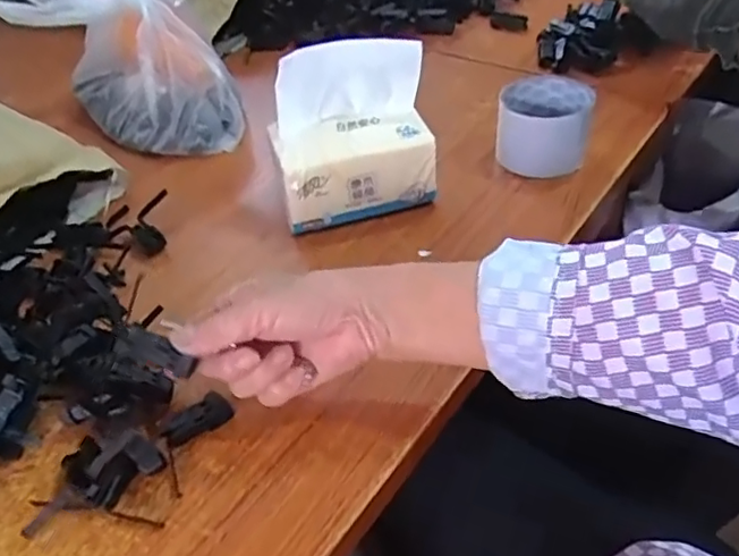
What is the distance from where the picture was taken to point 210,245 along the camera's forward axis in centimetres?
59.2

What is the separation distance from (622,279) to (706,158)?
0.63m

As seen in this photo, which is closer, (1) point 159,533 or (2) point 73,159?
(1) point 159,533

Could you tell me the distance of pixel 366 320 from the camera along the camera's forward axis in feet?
1.28

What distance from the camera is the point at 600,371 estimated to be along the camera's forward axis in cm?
35.6

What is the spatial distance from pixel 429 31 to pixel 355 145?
371 mm

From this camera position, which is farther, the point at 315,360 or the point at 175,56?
the point at 175,56

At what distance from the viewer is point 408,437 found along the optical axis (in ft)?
1.38

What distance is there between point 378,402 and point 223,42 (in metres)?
0.62

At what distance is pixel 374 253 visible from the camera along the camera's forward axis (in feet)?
1.86

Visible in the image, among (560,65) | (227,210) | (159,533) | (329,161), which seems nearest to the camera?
(159,533)

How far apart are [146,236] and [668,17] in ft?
1.80

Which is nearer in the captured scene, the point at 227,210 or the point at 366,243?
the point at 366,243

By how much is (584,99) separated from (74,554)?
0.55 meters

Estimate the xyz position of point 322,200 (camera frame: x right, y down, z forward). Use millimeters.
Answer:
(-40, -65, 563)

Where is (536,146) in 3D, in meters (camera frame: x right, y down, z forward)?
(0.152, -0.119, 0.610)

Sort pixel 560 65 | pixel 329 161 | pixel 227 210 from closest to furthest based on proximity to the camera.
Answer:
pixel 329 161
pixel 227 210
pixel 560 65

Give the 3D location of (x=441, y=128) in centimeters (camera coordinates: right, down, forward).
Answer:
(7.5, -15.4, 69.5)

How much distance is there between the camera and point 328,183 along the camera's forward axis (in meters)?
0.56

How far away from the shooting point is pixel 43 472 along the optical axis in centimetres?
41.9

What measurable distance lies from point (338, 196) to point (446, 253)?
0.10 m

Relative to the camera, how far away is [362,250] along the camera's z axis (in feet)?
1.86

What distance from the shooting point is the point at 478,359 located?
1.271 feet
